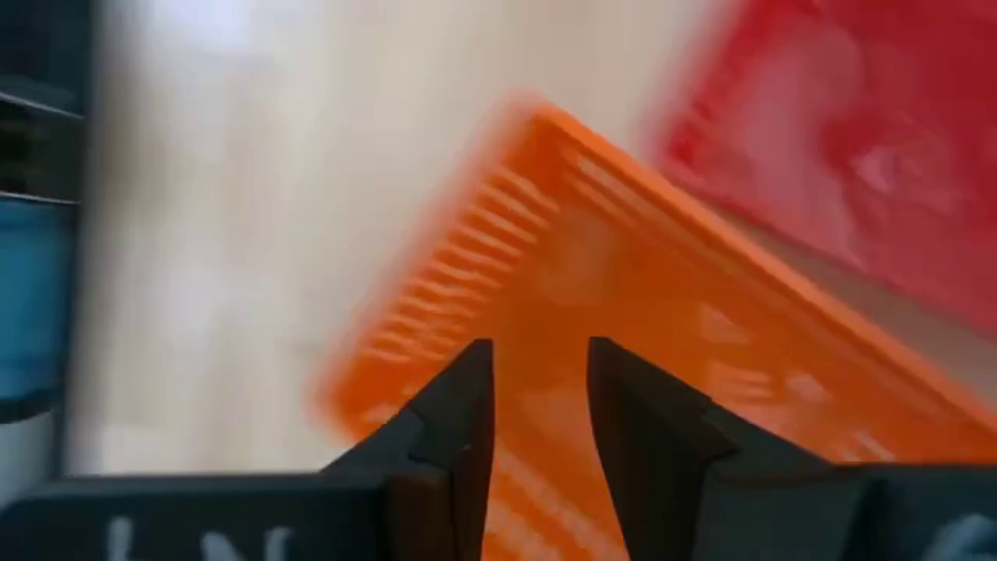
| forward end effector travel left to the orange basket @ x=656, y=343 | 0.044 metres. |
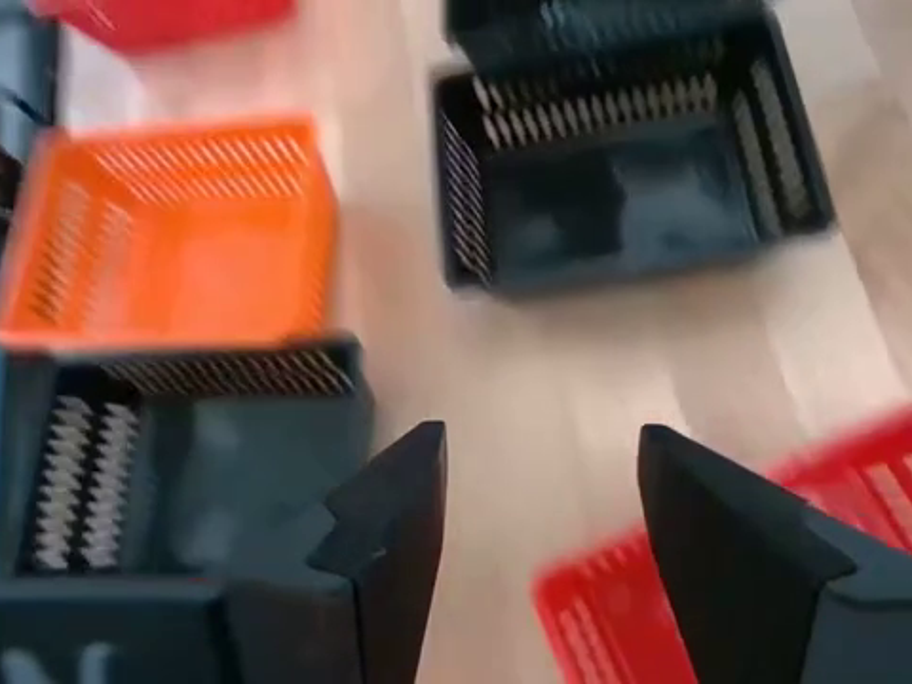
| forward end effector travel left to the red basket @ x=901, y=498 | 0.124 metres. |
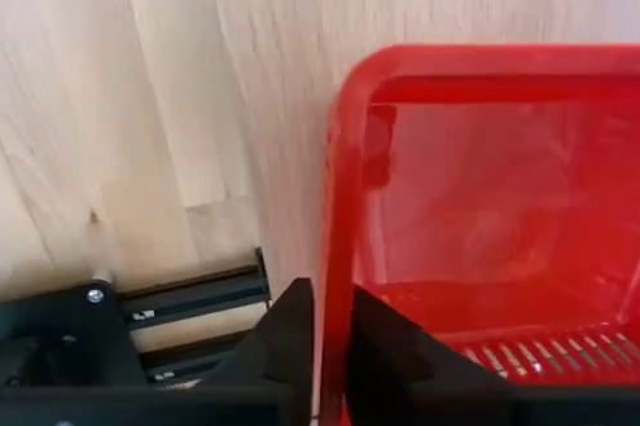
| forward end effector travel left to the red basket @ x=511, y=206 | 0.132 metres. |
